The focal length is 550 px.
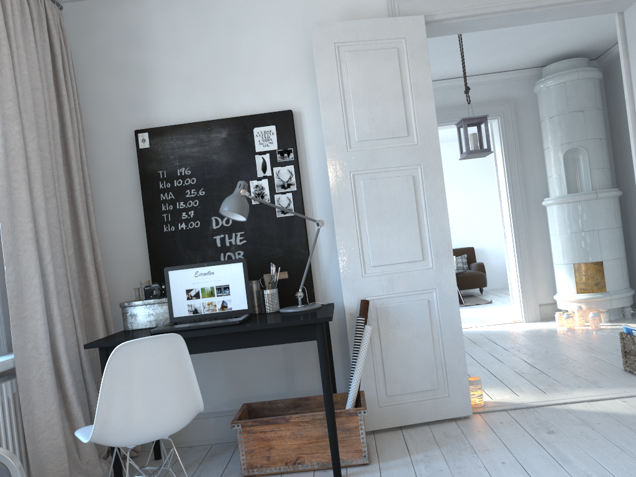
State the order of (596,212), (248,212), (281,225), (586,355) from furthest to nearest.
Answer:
(596,212), (586,355), (281,225), (248,212)

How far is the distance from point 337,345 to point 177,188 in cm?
133

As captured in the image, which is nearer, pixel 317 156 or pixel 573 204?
pixel 317 156

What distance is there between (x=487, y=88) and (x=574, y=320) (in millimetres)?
2723

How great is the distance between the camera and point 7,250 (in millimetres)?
2434

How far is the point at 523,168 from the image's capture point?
6219mm

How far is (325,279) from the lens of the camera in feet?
10.8

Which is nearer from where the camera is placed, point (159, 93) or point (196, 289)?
point (196, 289)

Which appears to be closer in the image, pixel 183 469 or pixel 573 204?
pixel 183 469

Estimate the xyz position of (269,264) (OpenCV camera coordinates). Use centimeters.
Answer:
(-28, 9, 324)

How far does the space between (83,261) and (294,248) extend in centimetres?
117

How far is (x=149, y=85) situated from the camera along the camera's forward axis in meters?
3.33

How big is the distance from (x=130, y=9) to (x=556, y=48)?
4195 mm

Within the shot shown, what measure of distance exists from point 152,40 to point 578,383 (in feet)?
11.4

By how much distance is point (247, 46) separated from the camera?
331 centimetres

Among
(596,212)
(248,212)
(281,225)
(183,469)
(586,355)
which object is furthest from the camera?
(596,212)

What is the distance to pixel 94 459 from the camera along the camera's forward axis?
2736mm

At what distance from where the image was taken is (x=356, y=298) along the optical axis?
3109 millimetres

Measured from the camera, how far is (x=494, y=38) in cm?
504

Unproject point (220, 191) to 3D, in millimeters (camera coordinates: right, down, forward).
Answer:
(-578, -337, 3254)

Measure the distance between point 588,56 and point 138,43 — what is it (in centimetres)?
487

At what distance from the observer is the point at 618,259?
18.3 ft

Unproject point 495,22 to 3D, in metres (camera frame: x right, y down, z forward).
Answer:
(1.08, -1.37, 3.35)
